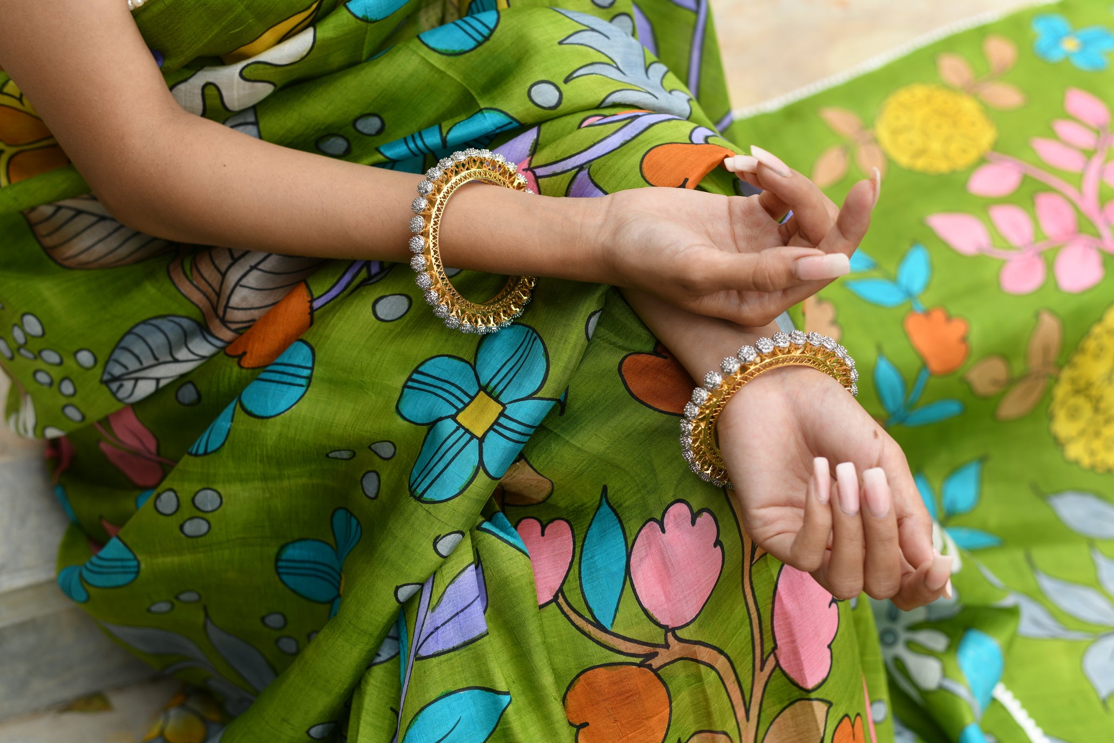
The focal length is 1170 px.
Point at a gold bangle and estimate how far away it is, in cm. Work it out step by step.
Pixel: (432, 253)
Endpoints: (455, 153), (470, 331)
Apparent size = sqrt((470 - 455)**2 + (331 - 153)**2) = 179 px
True size ~ 7.8 cm
Distance = focal length * true size / apparent size = 1170 * 7.8 / 179 = 51.0 cm
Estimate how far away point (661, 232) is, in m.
0.474
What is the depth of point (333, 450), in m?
0.530
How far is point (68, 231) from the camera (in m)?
0.579
